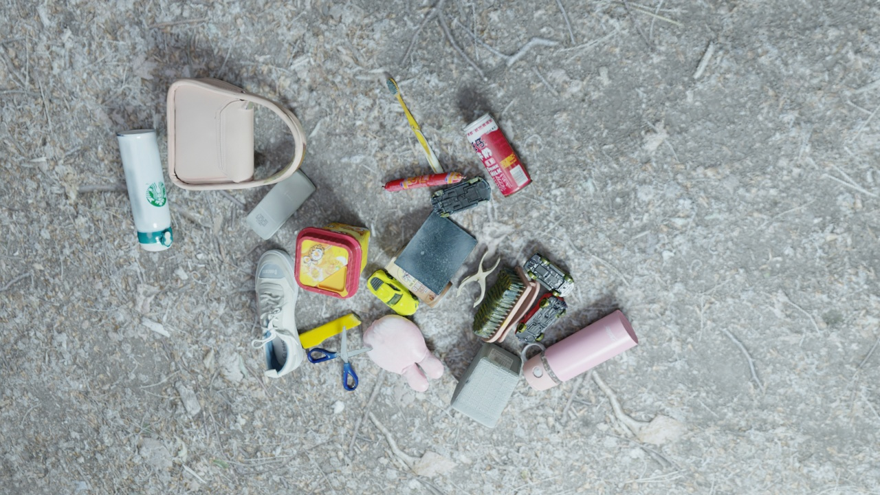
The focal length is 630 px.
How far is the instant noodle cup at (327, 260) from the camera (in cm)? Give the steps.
Edges: (294, 260), (367, 260)
Actual size parallel to the image plane ~ 12.6 cm
Size in the image = 367 - 294 = 73 px
Depth = focal length * actual size / size in the image = 630 * 12.6 / 73 = 108.7 cm
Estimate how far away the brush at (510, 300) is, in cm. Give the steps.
Edges: (525, 273), (483, 340)
Actual size parallel to the image plane ~ 13.8 cm
Size in the image = sqrt((525 - 483)**2 + (340 - 273)**2) = 79 px
Depth = focal length * actual size / size in the image = 630 * 13.8 / 79 = 110.1 cm
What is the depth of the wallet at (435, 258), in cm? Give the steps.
Edges: (458, 224), (415, 279)
Actual size parallel to the image plane ~ 11.8 cm
Size in the image = sqrt((458 - 415)**2 + (279 - 224)**2) = 70 px
Depth = focal length * actual size / size in the image = 630 * 11.8 / 70 = 106.2 cm
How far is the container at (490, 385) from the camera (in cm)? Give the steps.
Edges: (507, 350), (469, 417)
Actual size parallel to the image plane ~ 13.9 cm
Size in the image = sqrt((507 - 469)**2 + (417 - 350)**2) = 77 px
Depth = focal length * actual size / size in the image = 630 * 13.9 / 77 = 113.7 cm
